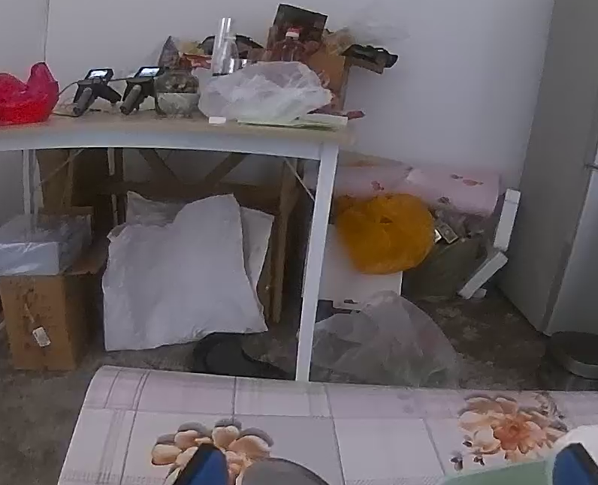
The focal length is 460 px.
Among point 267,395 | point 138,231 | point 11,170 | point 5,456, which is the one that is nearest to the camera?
point 267,395

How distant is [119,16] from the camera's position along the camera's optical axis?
78.70 inches

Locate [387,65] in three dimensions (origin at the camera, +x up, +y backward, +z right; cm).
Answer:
(77.1, -186.6, 34.4)

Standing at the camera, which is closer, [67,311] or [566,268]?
[67,311]

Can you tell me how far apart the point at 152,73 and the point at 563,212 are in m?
1.59

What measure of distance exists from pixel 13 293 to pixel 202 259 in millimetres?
613

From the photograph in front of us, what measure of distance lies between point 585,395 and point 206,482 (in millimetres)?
597

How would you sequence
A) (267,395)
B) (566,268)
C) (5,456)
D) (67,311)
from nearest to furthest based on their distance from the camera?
(267,395) → (5,456) → (67,311) → (566,268)

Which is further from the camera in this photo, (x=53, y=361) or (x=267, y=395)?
(x=53, y=361)

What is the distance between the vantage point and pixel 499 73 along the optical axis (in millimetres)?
1950

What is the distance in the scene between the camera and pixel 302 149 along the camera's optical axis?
34.49 inches

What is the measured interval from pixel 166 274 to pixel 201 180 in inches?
27.88

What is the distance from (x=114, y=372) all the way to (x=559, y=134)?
1.91 m

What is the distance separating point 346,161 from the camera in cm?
206.5

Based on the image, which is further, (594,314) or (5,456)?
(594,314)

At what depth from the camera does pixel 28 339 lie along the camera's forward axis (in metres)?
1.20

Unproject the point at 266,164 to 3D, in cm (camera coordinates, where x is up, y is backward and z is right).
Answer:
(33.3, -196.0, -14.4)

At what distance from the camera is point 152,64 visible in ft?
6.66

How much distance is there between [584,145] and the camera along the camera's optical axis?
5.004 ft

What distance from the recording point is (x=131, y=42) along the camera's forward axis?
203.2 cm

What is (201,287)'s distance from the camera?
58.17 inches

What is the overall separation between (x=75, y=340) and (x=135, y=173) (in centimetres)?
100.6

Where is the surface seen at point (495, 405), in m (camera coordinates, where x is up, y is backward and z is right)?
(-0.185, -0.475, 0.226)
